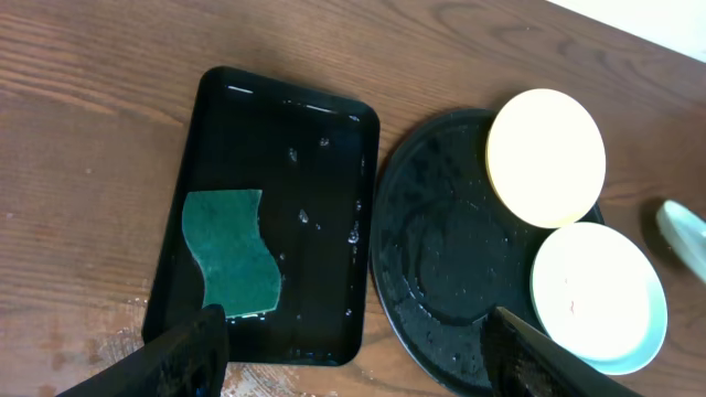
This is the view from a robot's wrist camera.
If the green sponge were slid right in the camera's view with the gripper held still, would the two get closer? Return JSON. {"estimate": "yes"}
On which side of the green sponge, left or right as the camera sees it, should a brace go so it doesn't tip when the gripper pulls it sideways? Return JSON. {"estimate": "right"}
